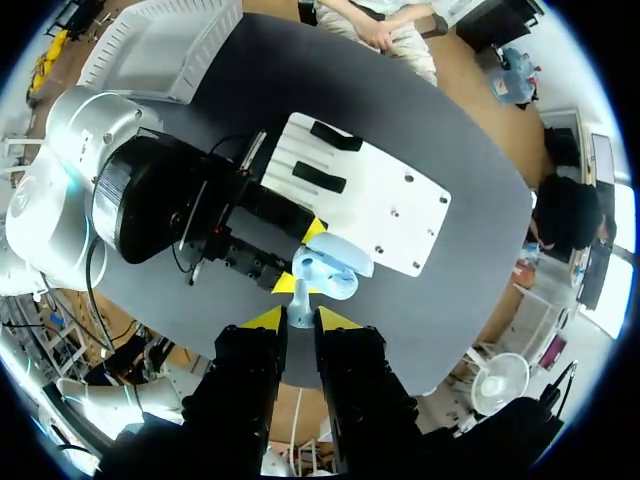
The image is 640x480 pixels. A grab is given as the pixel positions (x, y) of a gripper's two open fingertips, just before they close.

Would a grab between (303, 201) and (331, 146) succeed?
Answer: No

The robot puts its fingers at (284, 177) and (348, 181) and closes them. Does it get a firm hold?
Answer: Yes

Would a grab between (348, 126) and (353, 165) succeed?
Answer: Yes

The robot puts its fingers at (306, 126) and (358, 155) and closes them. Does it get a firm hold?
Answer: Yes

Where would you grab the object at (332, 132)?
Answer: [[327, 152], [339, 127]]

